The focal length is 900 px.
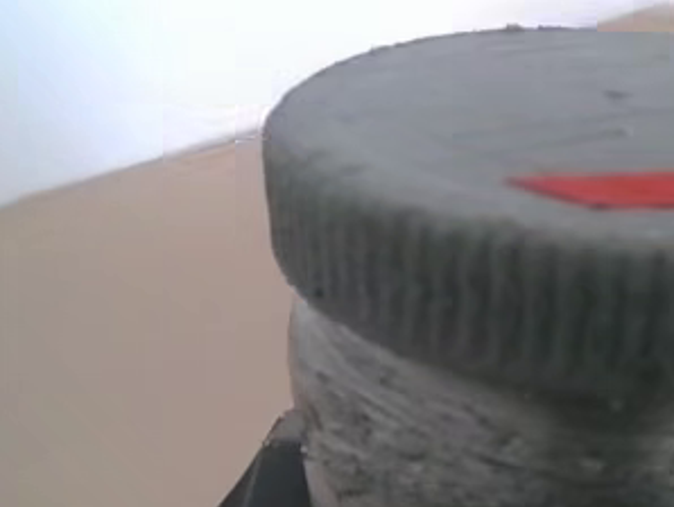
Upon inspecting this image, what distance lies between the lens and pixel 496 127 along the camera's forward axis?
0.199ft

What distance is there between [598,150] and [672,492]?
22 millimetres

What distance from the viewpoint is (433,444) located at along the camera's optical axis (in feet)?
0.18

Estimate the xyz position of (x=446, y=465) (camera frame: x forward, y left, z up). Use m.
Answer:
(0.053, -0.007, -0.013)

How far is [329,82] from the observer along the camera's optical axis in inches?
2.68

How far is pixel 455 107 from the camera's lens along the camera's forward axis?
0.208 feet

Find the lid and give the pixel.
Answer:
[623,200]

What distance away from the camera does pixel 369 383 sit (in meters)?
0.06

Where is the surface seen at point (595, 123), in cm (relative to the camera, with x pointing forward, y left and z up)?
(6.1, -1.8, 0.9)

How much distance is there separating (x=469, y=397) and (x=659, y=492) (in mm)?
13

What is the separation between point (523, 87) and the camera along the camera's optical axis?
2.63 inches

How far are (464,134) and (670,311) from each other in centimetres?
1.9

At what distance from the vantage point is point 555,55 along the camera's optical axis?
73 mm

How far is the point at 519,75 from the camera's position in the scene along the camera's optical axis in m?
0.07
